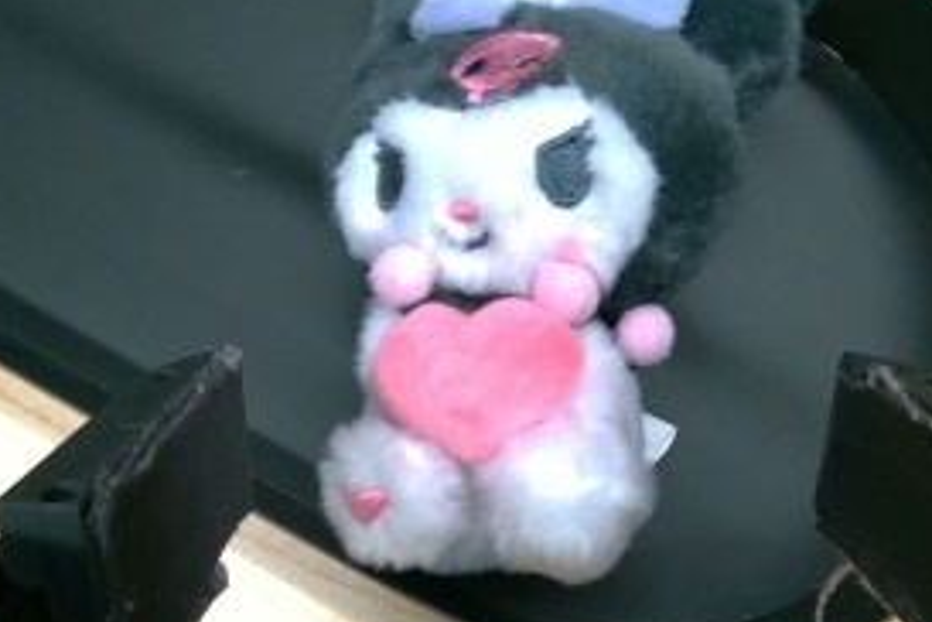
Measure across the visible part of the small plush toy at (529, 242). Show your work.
True size ≈ 6.4 cm
Edge pixels: (336, 193), (680, 281)
Size in the image = √((680 − 336)² + (281 − 193)²) = 355 px
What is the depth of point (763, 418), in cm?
15.8
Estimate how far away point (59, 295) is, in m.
0.17
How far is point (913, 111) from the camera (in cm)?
16.2
